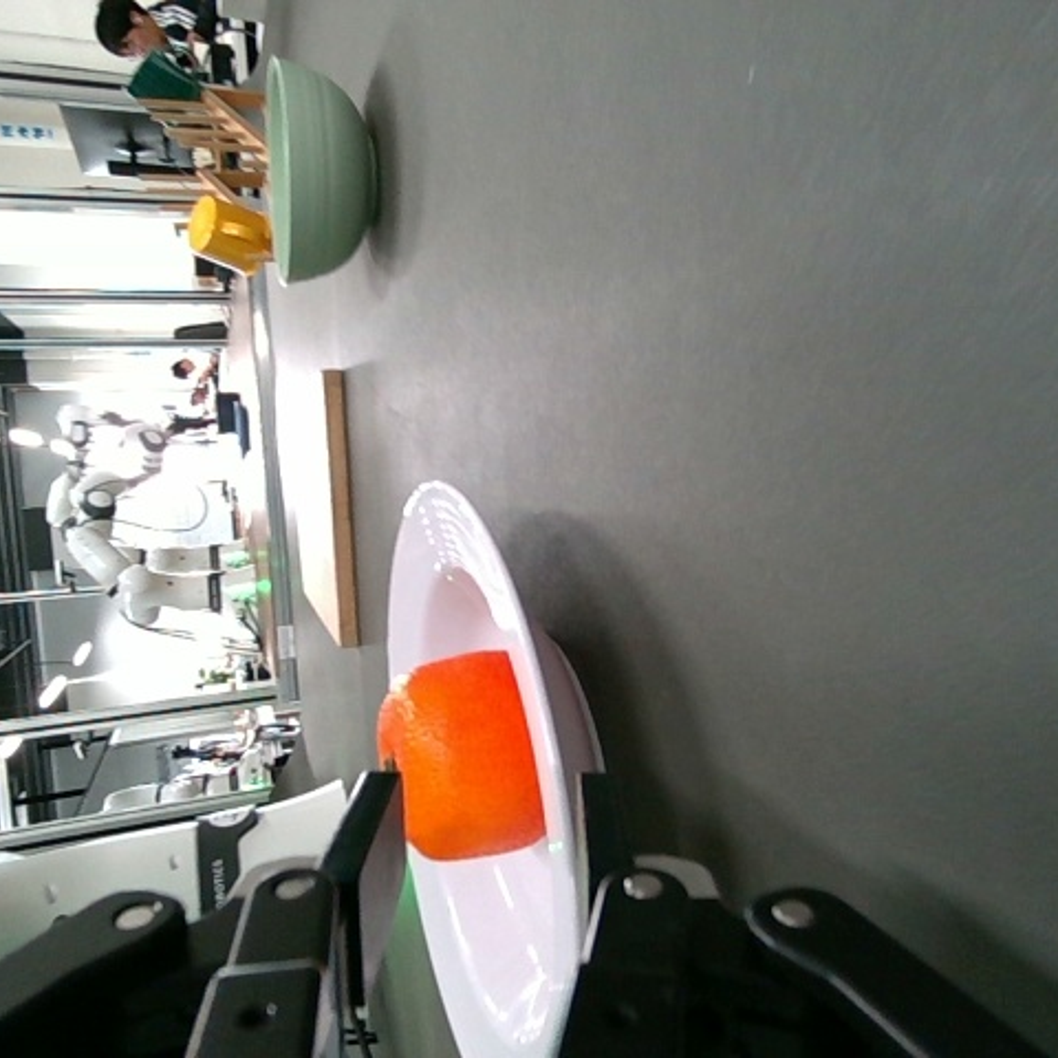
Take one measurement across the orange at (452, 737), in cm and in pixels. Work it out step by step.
Real size ≈ 6.0 cm
Edge pixels: (436, 662), (479, 856)
Size in the image = √((479 − 436)² + (856 − 662)²) = 199 px
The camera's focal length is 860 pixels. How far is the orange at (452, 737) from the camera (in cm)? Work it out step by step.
Depth = focal length × real size ÷ size in the image = 860 × 6.0 ÷ 199 = 25.9 cm
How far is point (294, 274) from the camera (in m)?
0.531
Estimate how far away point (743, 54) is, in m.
0.172
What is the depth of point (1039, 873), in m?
0.122
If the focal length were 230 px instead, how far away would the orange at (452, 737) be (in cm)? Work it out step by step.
Depth = focal length × real size ÷ size in the image = 230 × 6.0 ÷ 199 = 6.9 cm
